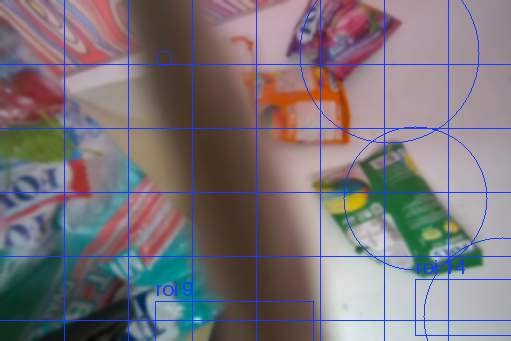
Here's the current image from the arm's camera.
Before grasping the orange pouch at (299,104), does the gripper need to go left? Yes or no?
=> no
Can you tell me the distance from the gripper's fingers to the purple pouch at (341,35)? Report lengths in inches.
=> 15.6 inches
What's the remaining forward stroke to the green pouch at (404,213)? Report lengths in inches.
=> 6.2 inches
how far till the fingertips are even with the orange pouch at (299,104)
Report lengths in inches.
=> 11.3 inches
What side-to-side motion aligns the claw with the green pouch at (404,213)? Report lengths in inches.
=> right 8.7 inches
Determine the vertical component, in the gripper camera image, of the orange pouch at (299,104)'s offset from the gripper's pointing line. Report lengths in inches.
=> up 1.9 inches
